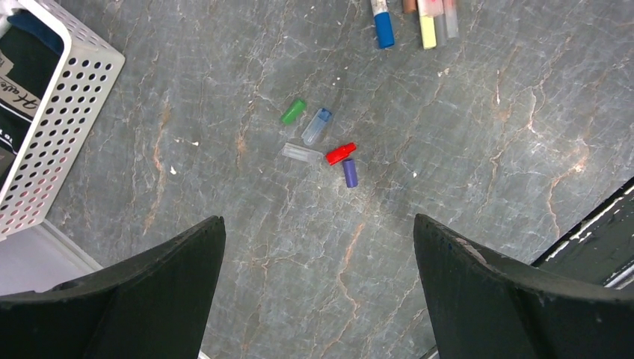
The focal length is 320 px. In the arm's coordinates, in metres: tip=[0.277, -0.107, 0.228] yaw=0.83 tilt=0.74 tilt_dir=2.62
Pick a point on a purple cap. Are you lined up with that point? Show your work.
Purple cap: at (348, 162)
Spot straight below the gripper: (357, 165)
Offset right in the image ≈ -0.008 m
Offset up in the image ≈ 0.005 m
Image right, in the arm's axes = (cos(yaw), sin(yaw)) = (cos(0.83), sin(0.83)) = (0.675, 0.738)
Image up, in the arm's axes = (-sin(yaw), cos(yaw)) = (-0.738, 0.675)
Move = offset right × image right + offset up × image up = -0.008 × (0.675, 0.738) + 0.005 × (-0.738, 0.675) = (-0.009, -0.003) m
Goal = tip + move = (0.277, -0.107) + (-0.009, -0.003) = (0.268, -0.110) m
Length of the move = √((-0.009)² + (-0.003)²) = 0.009 m
Lined up (within 0.02 m)? 0.009 < 0.02, so yes
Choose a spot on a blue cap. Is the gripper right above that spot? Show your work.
Blue cap: at (381, 19)
Spot straight below the gripper: (357, 165)
Offset right in the image ≈ 0.024 m
Offset up in the image ≈ 0.148 m
Image right, in the arm's axes = (cos(yaw), sin(yaw)) = (cos(0.83), sin(0.83)) = (0.675, 0.738)
Image up, in the arm's axes = (-sin(yaw), cos(yaw)) = (-0.738, 0.675)
Move = offset right × image right + offset up × image up = 0.024 × (0.675, 0.738) + 0.148 × (-0.738, 0.675) = (-0.093, 0.118) m
Goal = tip + move = (0.277, -0.107) + (-0.093, 0.118) = (0.184, 0.011) m
Length of the move = √((-0.093)² + 0.118²) = 0.150 m
Lined up (within 0.02 m)? 0.150 ≥ 0.02, so no
